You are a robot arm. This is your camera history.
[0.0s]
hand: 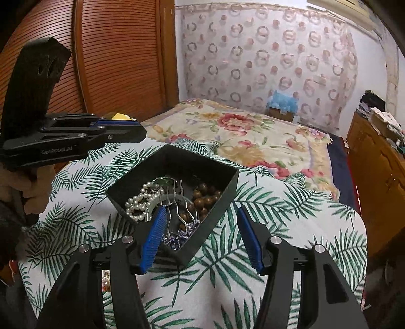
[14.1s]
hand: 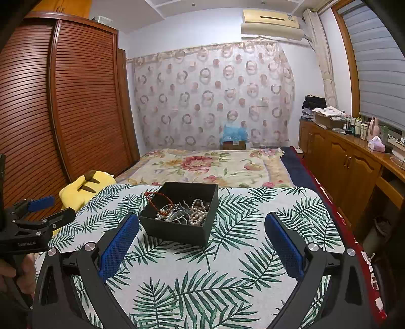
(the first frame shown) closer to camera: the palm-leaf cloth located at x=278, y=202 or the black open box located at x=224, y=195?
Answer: The black open box
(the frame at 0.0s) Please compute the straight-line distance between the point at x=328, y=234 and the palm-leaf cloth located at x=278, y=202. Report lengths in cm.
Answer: About 10.2 cm
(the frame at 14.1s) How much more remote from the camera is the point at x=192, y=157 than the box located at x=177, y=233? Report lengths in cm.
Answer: About 115.5 cm
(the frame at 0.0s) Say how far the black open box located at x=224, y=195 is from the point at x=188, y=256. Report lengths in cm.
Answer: About 7.8 cm
